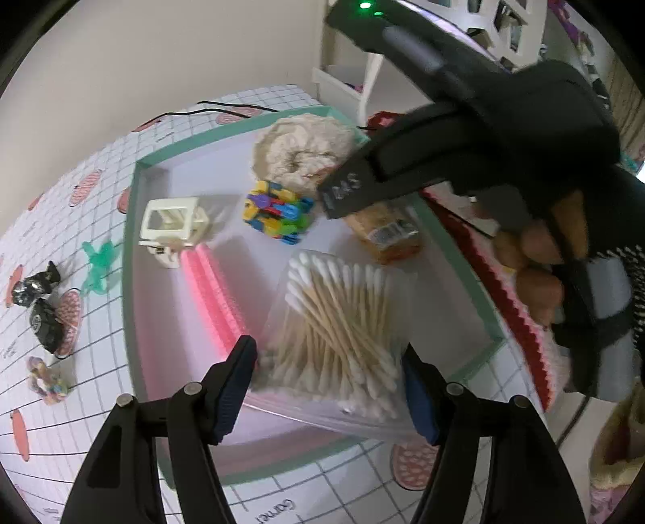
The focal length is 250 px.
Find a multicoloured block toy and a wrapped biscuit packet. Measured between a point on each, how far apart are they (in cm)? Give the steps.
Multicoloured block toy: at (278, 212), depth ≈ 15.6 cm
Wrapped biscuit packet: at (383, 234), depth ≈ 16.1 cm
Gap in the image plane ≈ 7.1 cm
Depth gap = 16.1 - 15.6 = 0.5 cm
Distance = √(gap in the image plane² + depth gap²) = √(7.1² + 0.5²) = 7.1 cm
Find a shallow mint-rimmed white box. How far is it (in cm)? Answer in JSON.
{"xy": [133, 226], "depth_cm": 16.4}
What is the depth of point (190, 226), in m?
0.156
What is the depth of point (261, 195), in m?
0.155
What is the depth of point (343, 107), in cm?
37.6
